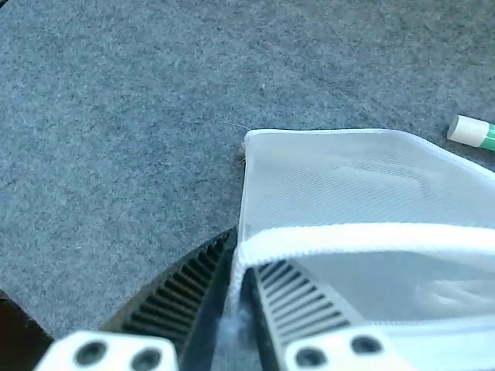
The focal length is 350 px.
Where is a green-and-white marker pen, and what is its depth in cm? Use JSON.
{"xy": [473, 132], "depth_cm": 26.4}
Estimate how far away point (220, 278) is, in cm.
11.0
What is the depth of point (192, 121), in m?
0.316
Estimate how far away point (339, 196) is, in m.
0.266
